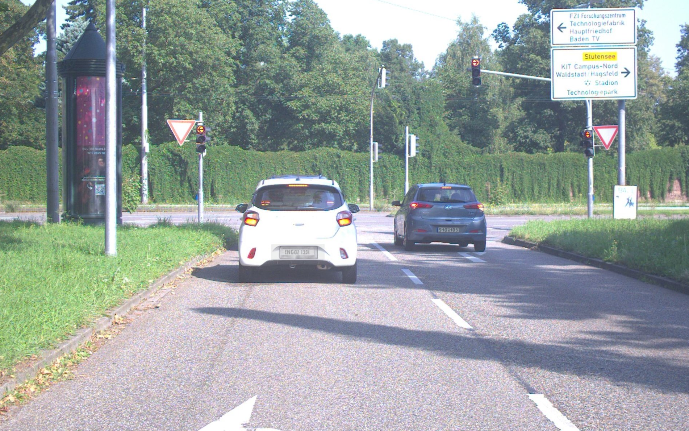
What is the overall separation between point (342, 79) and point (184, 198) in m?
11.6

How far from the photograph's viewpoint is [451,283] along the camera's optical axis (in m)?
18.0

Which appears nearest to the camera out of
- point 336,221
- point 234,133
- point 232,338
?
point 232,338

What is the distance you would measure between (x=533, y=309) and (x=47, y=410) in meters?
7.79

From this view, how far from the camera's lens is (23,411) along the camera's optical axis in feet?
26.3

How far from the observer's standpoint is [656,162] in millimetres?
72349

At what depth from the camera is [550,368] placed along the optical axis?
32.6 ft

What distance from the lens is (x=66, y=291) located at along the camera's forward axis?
12.7m

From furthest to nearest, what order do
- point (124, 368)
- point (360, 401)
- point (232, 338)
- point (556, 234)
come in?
point (556, 234)
point (232, 338)
point (124, 368)
point (360, 401)

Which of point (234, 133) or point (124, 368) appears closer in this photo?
point (124, 368)

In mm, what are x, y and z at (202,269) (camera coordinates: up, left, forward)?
(-870, 2325, 20299)

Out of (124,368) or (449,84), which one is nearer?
(124,368)

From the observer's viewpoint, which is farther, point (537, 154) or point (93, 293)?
point (537, 154)

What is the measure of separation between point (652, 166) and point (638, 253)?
173 feet

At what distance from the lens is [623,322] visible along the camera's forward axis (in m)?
13.3

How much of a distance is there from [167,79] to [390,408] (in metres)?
61.0

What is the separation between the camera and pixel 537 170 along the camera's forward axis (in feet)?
233

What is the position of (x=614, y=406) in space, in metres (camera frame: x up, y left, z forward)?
(-1.28, -1.82, 8.38)

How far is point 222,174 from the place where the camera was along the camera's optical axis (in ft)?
224

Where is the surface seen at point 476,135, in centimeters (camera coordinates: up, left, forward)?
(502, -828, 7795)

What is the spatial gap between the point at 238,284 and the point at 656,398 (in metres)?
9.29

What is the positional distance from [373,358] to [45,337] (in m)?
2.71

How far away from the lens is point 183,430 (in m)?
7.47
